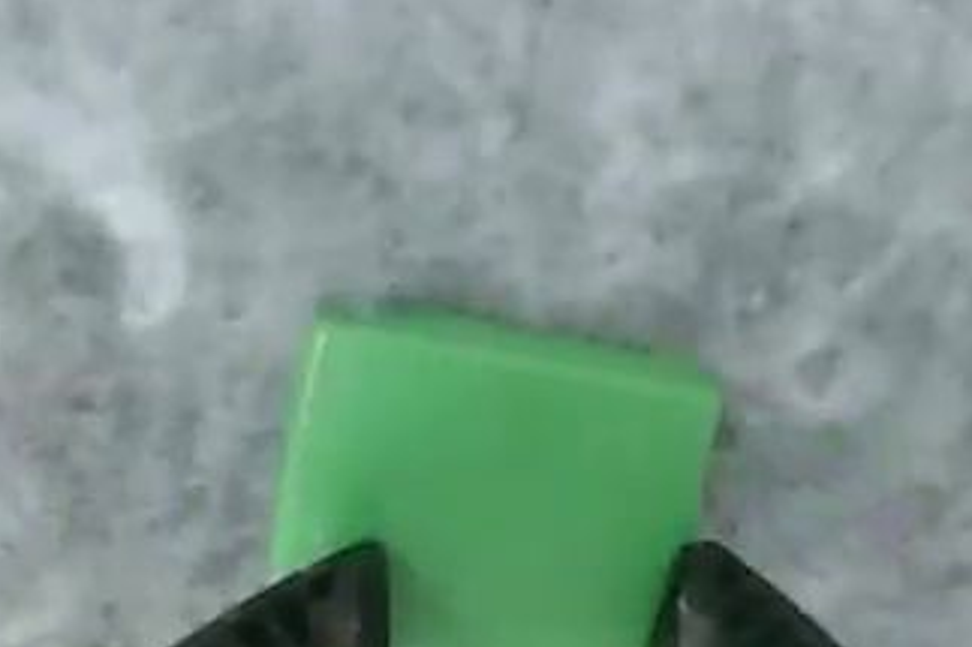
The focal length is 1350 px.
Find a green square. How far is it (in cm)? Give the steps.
Pixel: (507, 476)
Opposite edges: (282, 474), (674, 553)
Apparent span = √((674 - 282)² + (553 - 474)²) = 400 px
Physical span ≈ 3.5 cm
Depth = focal length × physical span / apparent span = 1350 × 3.5 / 400 = 11.8 cm
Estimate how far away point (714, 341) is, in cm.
11.9
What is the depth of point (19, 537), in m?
0.124
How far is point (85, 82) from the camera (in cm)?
11.1
